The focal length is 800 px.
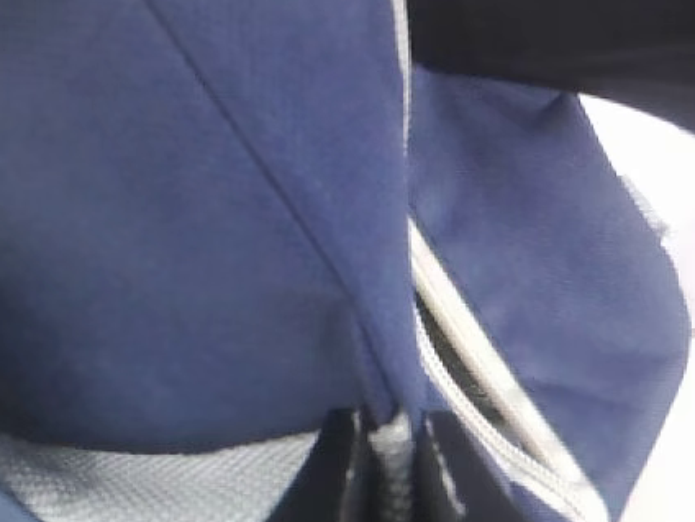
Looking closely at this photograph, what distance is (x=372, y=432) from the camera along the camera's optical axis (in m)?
0.106

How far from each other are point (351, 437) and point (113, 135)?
0.169 ft

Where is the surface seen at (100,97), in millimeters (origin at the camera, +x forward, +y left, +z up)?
(108, 33, 22)

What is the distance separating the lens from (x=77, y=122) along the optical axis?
0.365 feet

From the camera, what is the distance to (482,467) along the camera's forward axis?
0.097 m

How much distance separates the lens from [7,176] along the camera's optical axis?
4.68 inches

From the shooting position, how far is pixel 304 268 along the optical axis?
0.361 ft

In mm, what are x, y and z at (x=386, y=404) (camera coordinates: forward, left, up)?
(109, -5, -19)

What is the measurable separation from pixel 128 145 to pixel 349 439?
0.161 ft

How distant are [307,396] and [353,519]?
3.4cm

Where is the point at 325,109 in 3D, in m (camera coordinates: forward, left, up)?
(0.107, 0.003, 0.020)

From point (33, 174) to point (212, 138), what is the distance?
0.097 feet

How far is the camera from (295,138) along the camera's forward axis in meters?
0.105

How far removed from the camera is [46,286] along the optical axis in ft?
0.421

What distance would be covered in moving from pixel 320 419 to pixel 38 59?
6.4 centimetres

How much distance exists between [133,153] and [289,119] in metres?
0.023

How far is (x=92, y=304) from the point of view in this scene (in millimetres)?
127

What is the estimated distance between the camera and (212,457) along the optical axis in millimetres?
132
